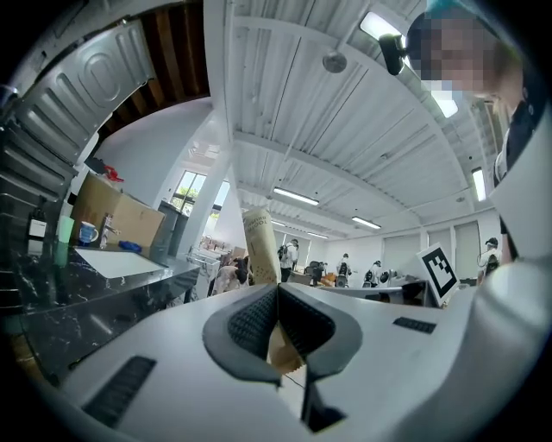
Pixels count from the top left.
Q: Point [323, 204] is it farther from camera than point [239, 126]? (Y/N)
A: Y
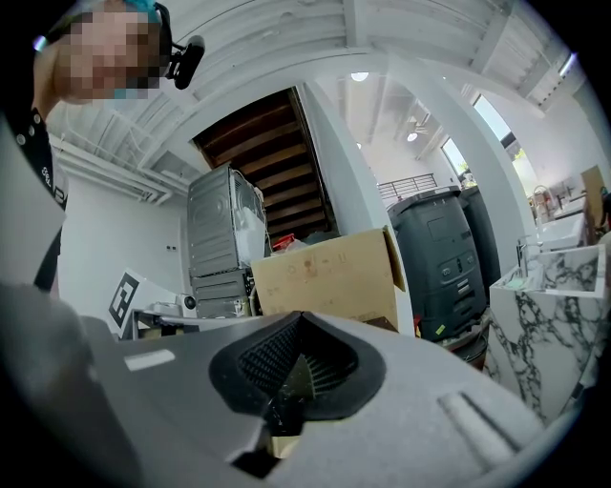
Q: Point [178, 196] is it farther from camera than point [270, 260]? (Y/N)
A: Y
